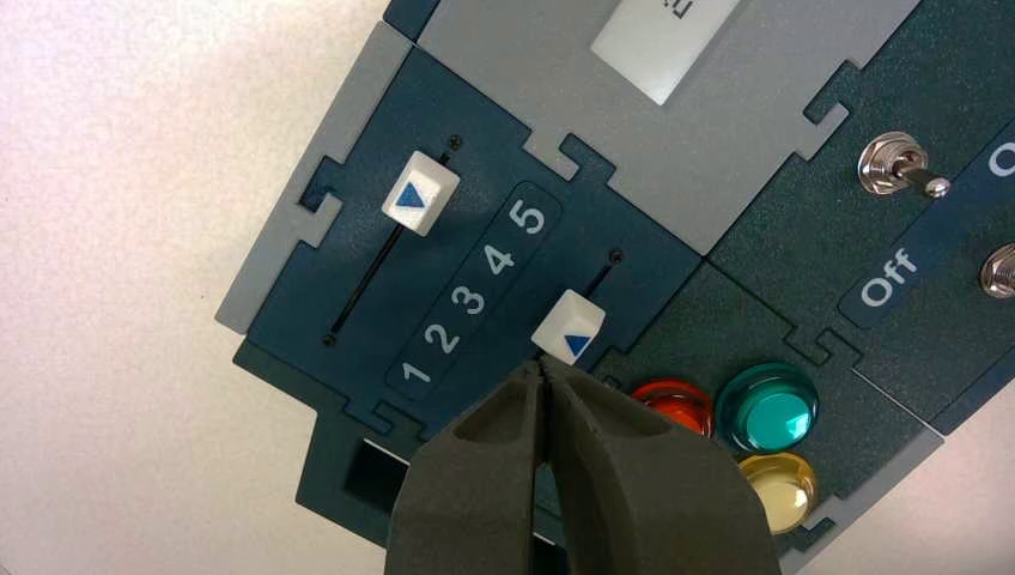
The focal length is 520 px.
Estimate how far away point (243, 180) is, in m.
0.23
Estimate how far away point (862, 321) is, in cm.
15.7
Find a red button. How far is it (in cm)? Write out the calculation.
Location: (670, 395)
Edge pixels: (646, 384), (713, 418)
Span in the image = √((713 - 646)² + (418 - 384)²) = 75 px
Physical span ≈ 2.4 cm
Distance from the camera = focal length · physical span / span in the image = 520 · 2.4 / 75 = 16.6 cm
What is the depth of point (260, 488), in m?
0.28
